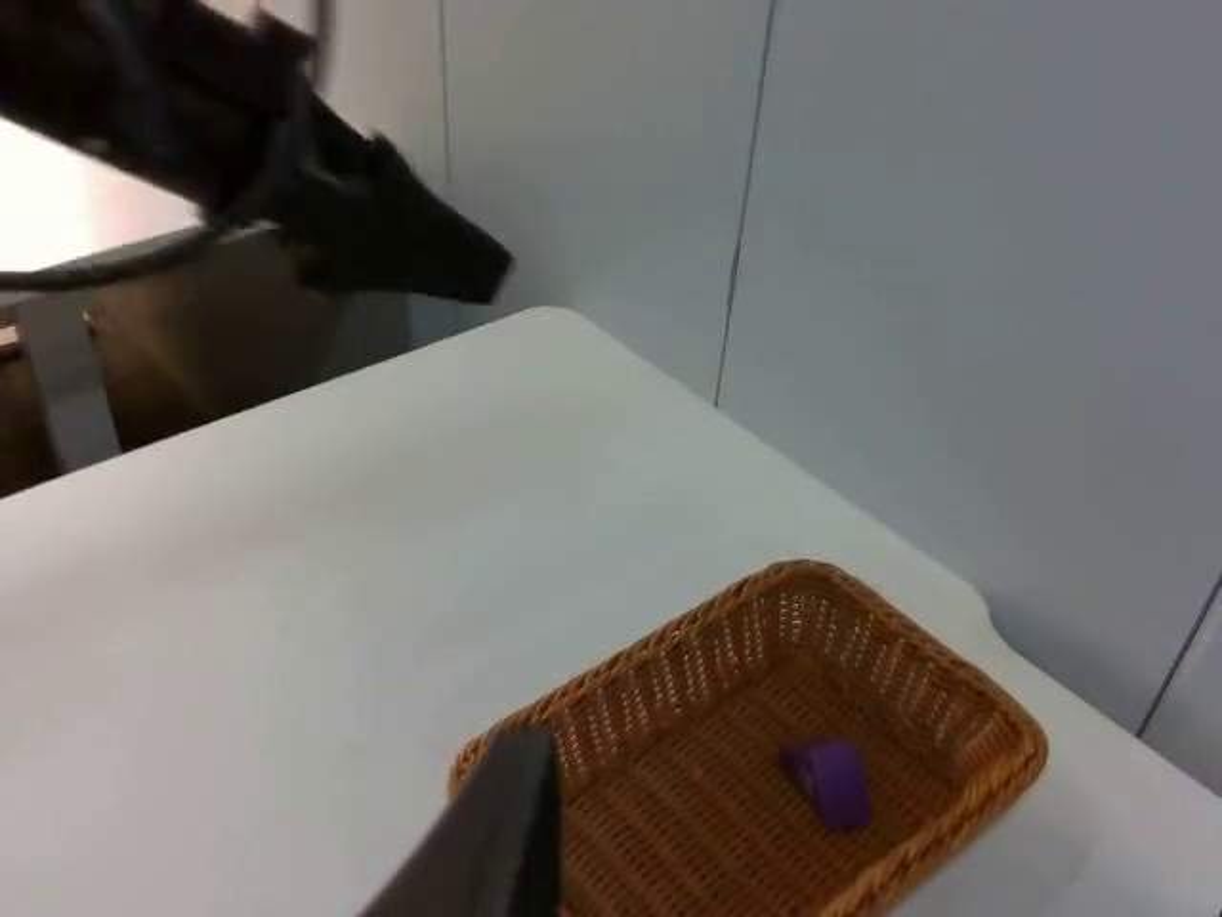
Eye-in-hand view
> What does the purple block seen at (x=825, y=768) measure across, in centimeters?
3.5 centimeters
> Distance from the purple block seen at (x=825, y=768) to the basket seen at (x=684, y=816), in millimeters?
84 millimeters
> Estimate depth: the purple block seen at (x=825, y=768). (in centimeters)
65.9 centimeters
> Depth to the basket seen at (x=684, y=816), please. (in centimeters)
65.8 centimeters
